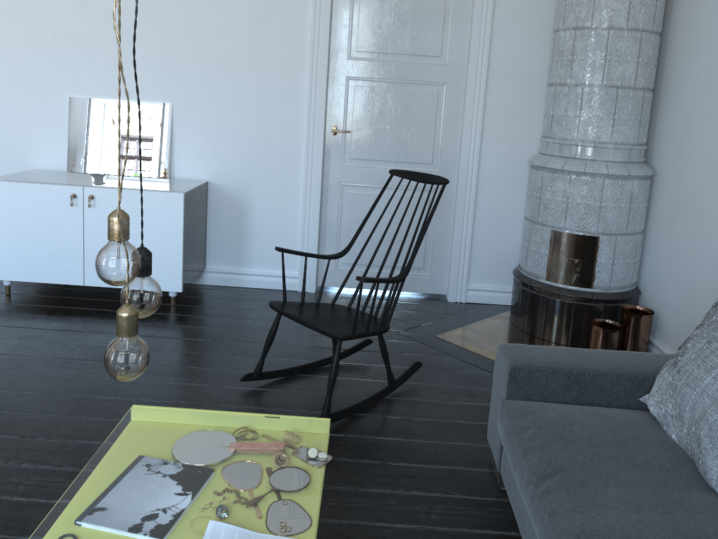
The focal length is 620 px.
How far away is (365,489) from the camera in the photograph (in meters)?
2.30

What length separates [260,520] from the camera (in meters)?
10.1

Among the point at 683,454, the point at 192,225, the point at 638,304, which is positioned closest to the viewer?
the point at 683,454

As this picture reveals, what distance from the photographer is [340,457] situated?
2.48 m

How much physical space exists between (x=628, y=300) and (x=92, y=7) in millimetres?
3833

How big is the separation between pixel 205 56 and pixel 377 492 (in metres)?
2.96

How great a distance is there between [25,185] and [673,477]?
358 centimetres

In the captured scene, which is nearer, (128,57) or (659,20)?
(659,20)

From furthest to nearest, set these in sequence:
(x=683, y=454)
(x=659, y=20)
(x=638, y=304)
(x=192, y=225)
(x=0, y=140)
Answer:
(x=192, y=225), (x=0, y=140), (x=638, y=304), (x=659, y=20), (x=683, y=454)

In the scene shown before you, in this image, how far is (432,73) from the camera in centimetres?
403

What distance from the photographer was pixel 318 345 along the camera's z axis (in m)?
3.50

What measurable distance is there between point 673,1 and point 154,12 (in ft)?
10.5

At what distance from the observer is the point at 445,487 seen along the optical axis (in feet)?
7.68

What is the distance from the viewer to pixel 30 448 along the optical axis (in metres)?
2.40

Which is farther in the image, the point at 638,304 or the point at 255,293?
the point at 255,293

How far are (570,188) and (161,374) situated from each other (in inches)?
94.7

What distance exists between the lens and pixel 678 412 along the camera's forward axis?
1.90 metres

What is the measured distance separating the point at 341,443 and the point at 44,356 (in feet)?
5.29

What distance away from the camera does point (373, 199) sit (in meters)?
4.27

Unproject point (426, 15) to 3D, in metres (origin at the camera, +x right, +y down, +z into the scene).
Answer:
(0.44, -1.66, 3.93)

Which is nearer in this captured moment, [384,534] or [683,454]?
[683,454]

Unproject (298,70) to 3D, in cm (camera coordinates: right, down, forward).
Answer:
(-40, -131, 399)

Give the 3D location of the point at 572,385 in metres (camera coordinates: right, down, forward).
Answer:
(0.74, 0.40, 2.21)
